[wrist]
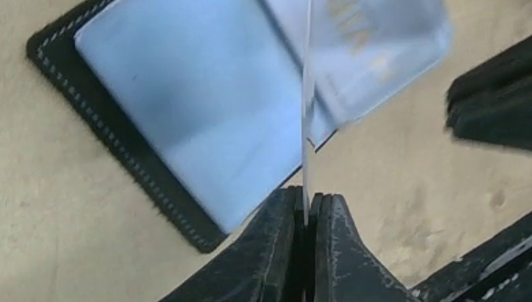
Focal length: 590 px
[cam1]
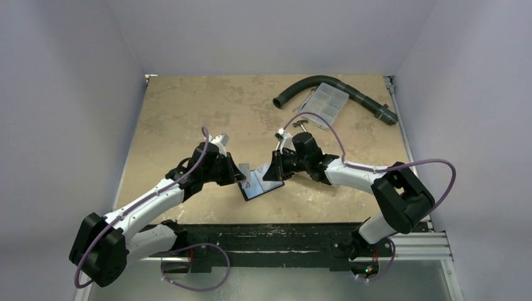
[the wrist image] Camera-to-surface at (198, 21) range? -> 0.202 m
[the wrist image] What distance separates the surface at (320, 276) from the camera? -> 0.092 m
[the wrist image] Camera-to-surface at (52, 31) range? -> 0.187 m
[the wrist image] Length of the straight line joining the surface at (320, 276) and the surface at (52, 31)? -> 0.133 m
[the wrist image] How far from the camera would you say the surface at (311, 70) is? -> 0.222 m
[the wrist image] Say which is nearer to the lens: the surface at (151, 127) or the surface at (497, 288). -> the surface at (151, 127)
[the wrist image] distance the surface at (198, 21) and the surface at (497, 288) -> 0.271 m
